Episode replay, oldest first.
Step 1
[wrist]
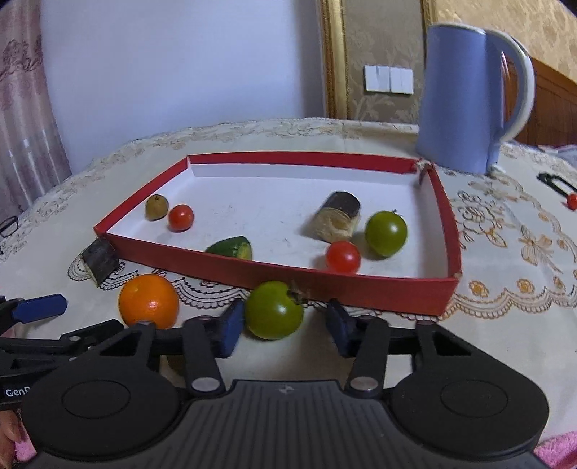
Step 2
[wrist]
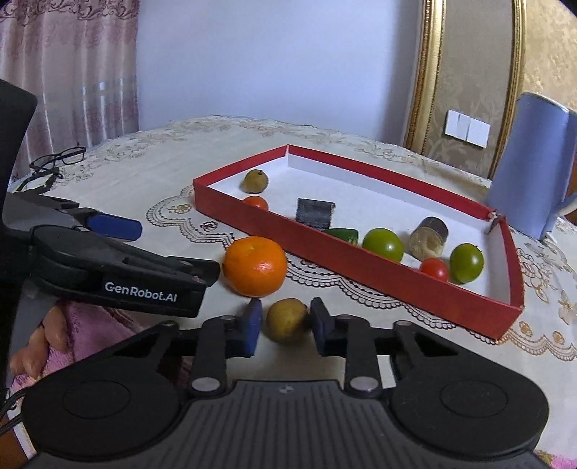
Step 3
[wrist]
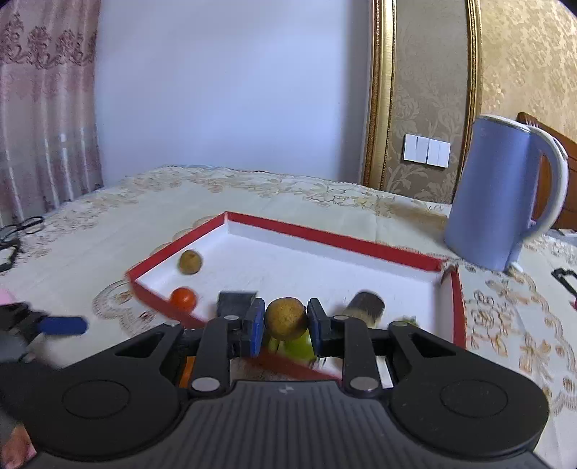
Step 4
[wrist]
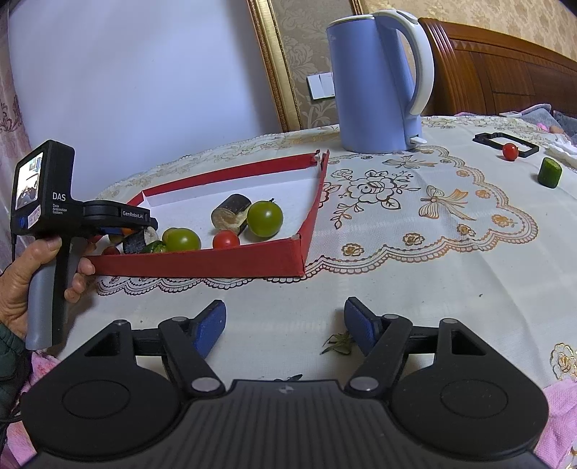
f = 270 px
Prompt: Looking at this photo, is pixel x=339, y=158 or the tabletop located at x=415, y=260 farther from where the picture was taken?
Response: pixel x=339, y=158

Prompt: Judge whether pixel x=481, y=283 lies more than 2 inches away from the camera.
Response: Yes.

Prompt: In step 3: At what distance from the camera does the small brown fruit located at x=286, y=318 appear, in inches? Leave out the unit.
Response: 5.0

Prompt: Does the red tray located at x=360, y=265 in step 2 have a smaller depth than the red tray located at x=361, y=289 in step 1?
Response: No.

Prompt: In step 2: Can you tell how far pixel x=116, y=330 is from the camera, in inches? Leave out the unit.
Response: 5.1

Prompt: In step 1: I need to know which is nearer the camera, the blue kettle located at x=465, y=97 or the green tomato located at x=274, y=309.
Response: green tomato

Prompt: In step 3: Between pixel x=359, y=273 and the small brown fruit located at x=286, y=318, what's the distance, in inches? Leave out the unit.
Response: 7.9

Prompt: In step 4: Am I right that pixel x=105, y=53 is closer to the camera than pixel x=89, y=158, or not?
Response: Yes.

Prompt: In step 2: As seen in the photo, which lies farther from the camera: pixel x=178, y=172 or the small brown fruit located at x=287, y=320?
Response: pixel x=178, y=172

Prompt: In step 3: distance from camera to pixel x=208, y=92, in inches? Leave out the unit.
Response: 34.8

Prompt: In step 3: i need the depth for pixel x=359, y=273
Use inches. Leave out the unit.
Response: 12.1

